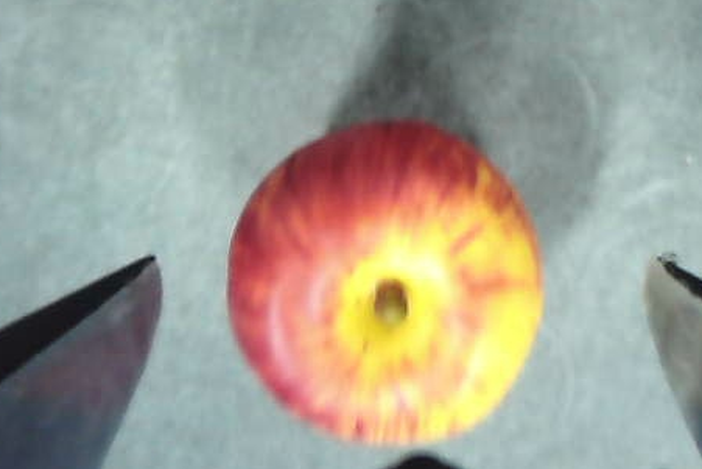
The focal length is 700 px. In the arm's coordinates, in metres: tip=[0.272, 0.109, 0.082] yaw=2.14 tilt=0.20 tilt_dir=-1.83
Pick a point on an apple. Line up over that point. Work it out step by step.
Apple: pixel (386, 279)
Spot straight below the gripper: (419, 251)
Gap right in the image: about -0.008 m
Gap up in the image: about -0.008 m
Image right, in the arm's axes = (cos(yaw), sin(yaw)) = (cos(2.14), sin(2.14)) = (-0.539, 0.842)
Image up, in the arm's axes = (-sin(yaw), cos(yaw)) = (-0.842, -0.539)
Move = gap right * image right + gap up * image up = -0.008 * (-0.539, 0.842) + (-0.008) * (-0.842, -0.539) = (0.011, -0.002) m
Target = tip + move = (0.272, 0.109) + (0.011, -0.002) = (0.283, 0.107) m
Length of the move = sqrt(0.011^2 + (-0.002)^2) = 0.011 m
Already lined up (within 0.02 m)? 0.011 < 0.02, so yes
